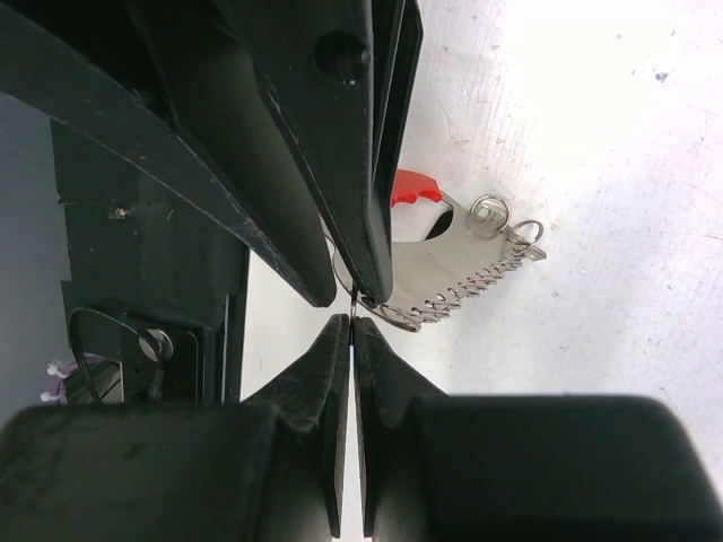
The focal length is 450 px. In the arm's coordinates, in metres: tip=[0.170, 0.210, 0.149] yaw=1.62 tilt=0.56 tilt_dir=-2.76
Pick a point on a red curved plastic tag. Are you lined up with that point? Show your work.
Red curved plastic tag: at (412, 185)
Spot straight below the gripper: (401, 223)
Gap right in the image ≈ 0.006 m
Gap up in the image ≈ 0.025 m
Image right, in the arm's axes = (cos(yaw), sin(yaw)) = (cos(1.62), sin(1.62)) = (-0.049, 0.999)
Image up, in the arm's axes = (-sin(yaw), cos(yaw)) = (-0.999, -0.049)
Move = gap right × image right + gap up × image up = 0.006 × (-0.049, 0.999) + 0.025 × (-0.999, -0.049) = (-0.025, 0.005) m
Goal = tip + move = (0.170, 0.210) + (-0.025, 0.005) = (0.145, 0.215) m
Length of the move = √((-0.025)² + 0.005²) = 0.025 m
Lined up (within 0.02 m)? 0.025 ≥ 0.02, so no
